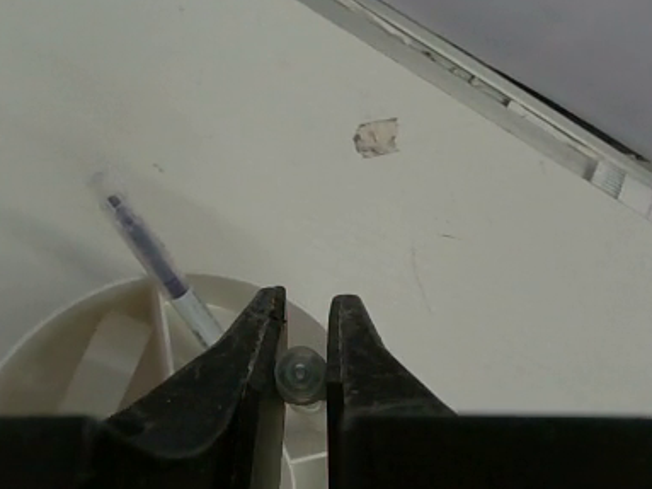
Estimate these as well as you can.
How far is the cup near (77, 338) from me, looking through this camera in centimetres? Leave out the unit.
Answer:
24
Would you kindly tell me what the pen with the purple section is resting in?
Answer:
It is resting in the round, off-white divided container.
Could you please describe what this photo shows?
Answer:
The view looks down past two dark gripper jaws at a pale surface with a few marks and a small torn patch on it. Below is a round, off-white container with dividers, and a pen with a clear and purple section leans out of it. A light-coloured frame or track runs across the upper right corner.
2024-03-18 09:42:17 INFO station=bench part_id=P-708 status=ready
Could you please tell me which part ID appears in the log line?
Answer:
P-708
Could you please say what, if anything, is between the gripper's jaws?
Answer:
A translucent object with a round end, seen end-on, is between the jaws.
